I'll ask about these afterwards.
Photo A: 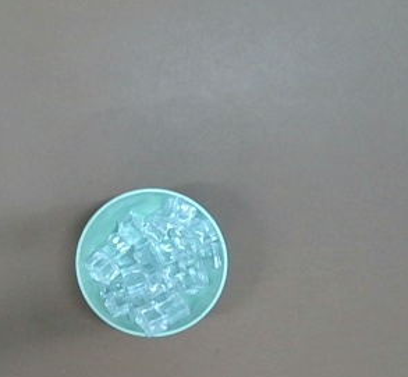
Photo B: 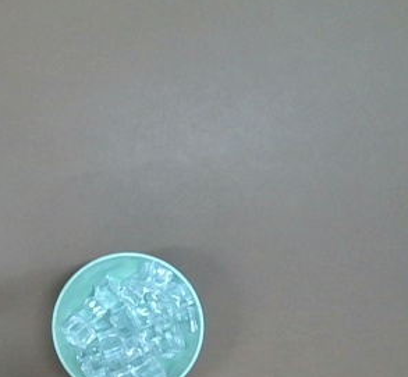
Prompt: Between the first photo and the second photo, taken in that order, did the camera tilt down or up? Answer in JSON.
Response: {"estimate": "up"}

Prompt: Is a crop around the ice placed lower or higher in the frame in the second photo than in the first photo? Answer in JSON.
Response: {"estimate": "lower"}

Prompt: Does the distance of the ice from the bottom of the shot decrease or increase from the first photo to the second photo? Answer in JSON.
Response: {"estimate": "decrease"}

